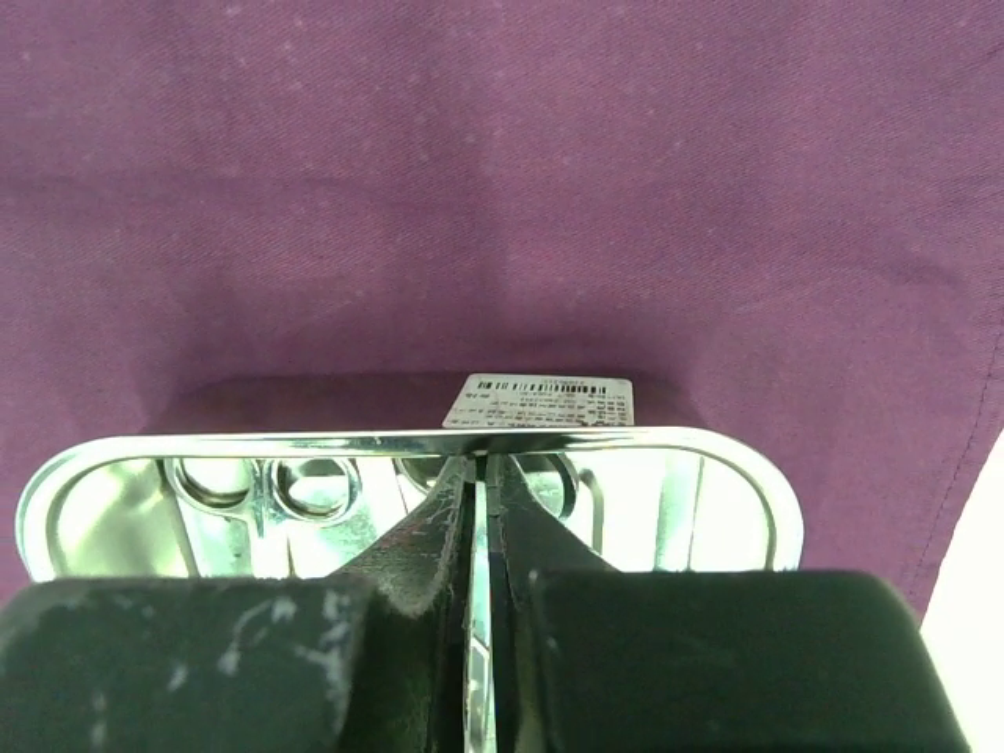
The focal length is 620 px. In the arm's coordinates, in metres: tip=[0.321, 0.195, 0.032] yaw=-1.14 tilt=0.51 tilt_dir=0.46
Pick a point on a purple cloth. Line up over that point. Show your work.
Purple cloth: at (738, 203)
Going straight down, the gripper lands at: (488, 438)
Offset right in the image ~ 0.056 m
Offset up in the image ~ 0.061 m
Image right, in the arm's axes = (cos(yaw), sin(yaw)) = (cos(-1.14), sin(-1.14)) = (0.418, -0.909)
Image up, in the arm's axes = (-sin(yaw), cos(yaw)) = (0.909, 0.418)
Move = offset right * image right + offset up * image up = 0.056 * (0.418, -0.909) + 0.061 * (0.909, 0.418) = (0.079, -0.025) m
New position = tip + move = (0.321, 0.195) + (0.079, -0.025) = (0.400, 0.170) m
Length of the move = sqrt(0.079**2 + (-0.025)**2) = 0.083 m
Lined up to begin with (within 0.02 m)? 0.083 >= 0.02, so no
